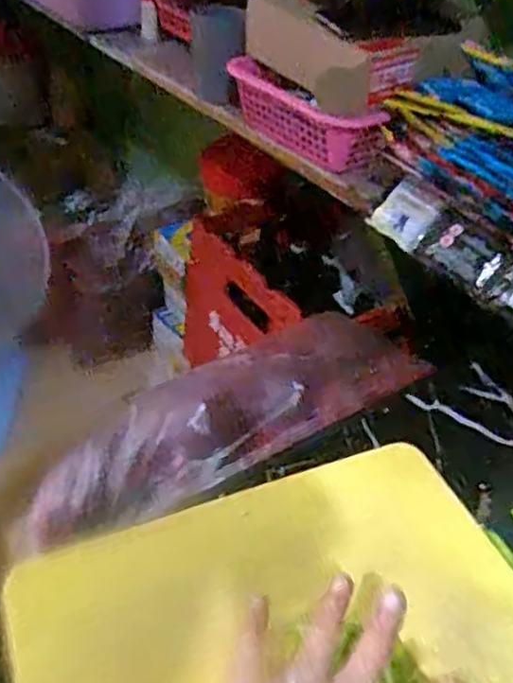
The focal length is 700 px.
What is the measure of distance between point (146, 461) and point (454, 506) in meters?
0.252

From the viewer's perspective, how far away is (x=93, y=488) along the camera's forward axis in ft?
1.937

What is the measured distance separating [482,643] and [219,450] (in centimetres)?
25.7

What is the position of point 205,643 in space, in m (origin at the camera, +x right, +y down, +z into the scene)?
(-0.027, 0.167, 0.412)

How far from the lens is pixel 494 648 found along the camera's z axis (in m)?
0.432

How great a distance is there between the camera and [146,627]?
421 mm

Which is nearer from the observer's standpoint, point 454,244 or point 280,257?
point 454,244

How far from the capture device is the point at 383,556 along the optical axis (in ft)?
1.527

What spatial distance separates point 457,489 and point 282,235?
54.1 cm

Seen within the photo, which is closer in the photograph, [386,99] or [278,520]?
[278,520]

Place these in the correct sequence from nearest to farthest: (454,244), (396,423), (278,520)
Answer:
(278,520) → (396,423) → (454,244)

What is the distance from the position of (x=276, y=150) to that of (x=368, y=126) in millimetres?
124

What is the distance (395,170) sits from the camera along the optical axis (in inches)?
28.05

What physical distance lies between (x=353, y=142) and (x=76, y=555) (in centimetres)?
48.6

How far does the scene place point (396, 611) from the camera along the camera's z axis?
1.242 ft

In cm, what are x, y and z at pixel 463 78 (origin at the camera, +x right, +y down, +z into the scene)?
(20.7, -26.4, 66.5)

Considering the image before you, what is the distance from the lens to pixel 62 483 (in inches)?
23.50

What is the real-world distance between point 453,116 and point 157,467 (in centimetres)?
41.1

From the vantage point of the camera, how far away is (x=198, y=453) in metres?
0.606

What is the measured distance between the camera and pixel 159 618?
42.5cm

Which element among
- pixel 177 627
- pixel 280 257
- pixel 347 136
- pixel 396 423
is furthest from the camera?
pixel 280 257

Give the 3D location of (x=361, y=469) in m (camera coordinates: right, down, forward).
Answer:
(0.077, 0.093, 0.517)

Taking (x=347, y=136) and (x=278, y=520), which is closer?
(x=278, y=520)
